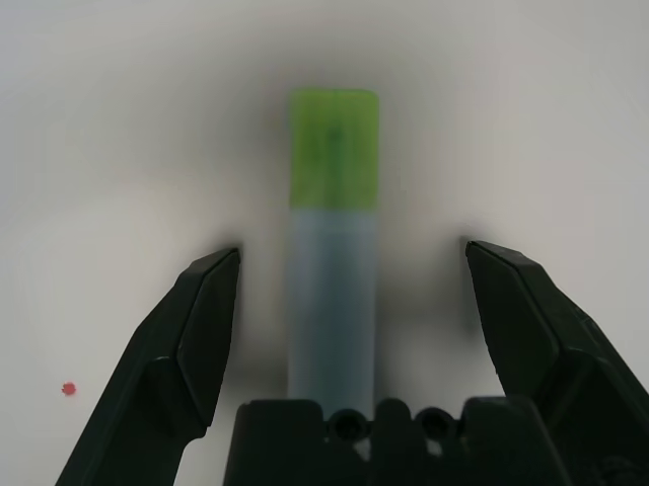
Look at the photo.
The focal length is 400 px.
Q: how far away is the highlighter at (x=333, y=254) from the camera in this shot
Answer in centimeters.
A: About 11.9 centimeters.
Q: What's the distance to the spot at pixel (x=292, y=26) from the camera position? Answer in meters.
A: About 0.126 meters.
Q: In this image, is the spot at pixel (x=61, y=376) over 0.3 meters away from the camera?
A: No.
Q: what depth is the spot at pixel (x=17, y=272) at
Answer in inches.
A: About 5.1 inches.
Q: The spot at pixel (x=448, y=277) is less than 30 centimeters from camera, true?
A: Yes.
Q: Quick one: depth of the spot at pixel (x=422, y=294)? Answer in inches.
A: About 4.9 inches.
